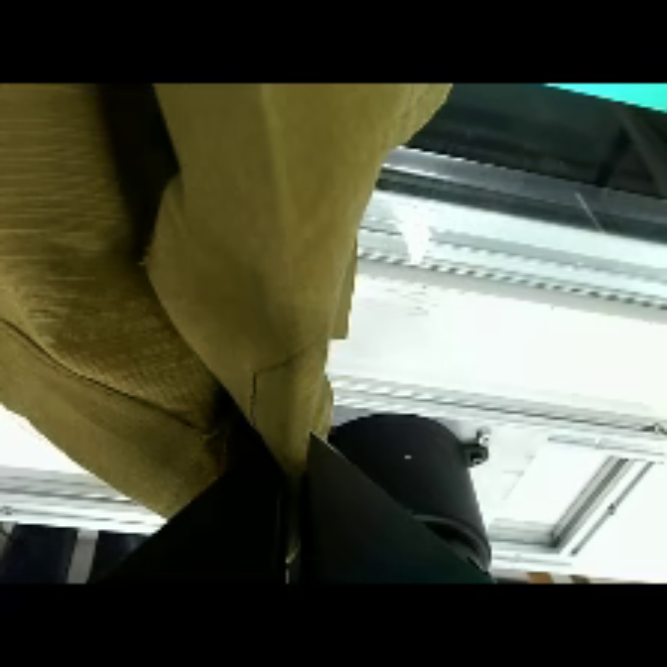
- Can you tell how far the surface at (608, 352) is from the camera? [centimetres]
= 40.0
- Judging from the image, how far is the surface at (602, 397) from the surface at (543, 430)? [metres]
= 0.041
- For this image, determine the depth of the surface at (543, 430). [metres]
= 0.438
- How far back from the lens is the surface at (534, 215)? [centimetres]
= 34.2
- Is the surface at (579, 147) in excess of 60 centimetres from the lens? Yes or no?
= No.
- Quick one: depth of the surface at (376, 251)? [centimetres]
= 35.3
